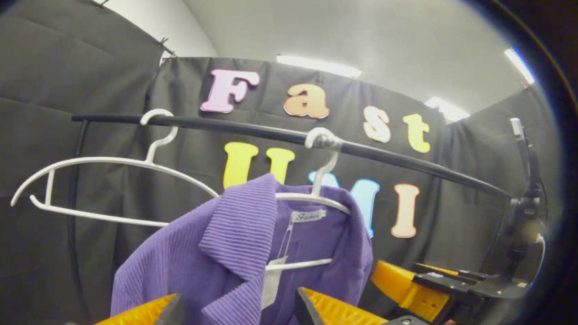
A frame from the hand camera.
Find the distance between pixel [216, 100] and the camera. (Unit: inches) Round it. I'd estimate 46 inches.
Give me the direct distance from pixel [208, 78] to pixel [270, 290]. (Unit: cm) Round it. Best guess: 135 centimeters.
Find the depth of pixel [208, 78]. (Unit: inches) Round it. Somewhere near 48 inches.
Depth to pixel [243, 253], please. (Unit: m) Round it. 0.18 meters or so.
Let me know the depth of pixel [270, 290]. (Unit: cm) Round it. It's about 26 centimeters away.
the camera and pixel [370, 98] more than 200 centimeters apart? no
